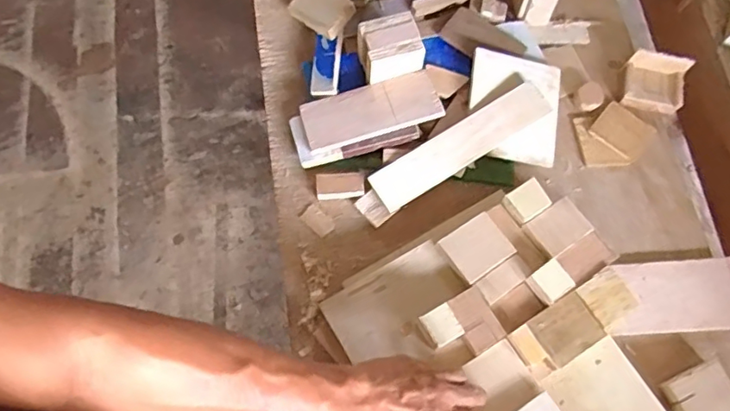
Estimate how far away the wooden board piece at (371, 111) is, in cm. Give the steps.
Opposite edges: (304, 130), (436, 92)
True size ≈ 17.1 cm
Size in pixels = sqrt((436 - 304)^2 + (130 - 92)^2) = 137 px
Focal length ≈ 560 px
Depth = focal length * true size / size in pixels = 560 * 17.1 / 137 = 69.9 cm
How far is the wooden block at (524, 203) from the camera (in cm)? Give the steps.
Opposite edges: (509, 212), (543, 189)
True size ≈ 4.9 cm
Size in pixels = sqrt((543 - 509)^2 + (212 - 189)^2) = 41 px
Depth = focal length * true size / size in pixels = 560 * 4.9 / 41 = 66.9 cm
